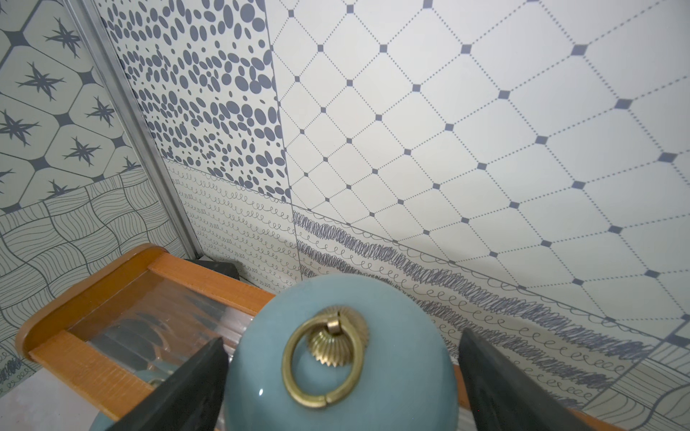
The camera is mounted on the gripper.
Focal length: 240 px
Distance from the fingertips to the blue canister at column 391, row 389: 0.027 m.
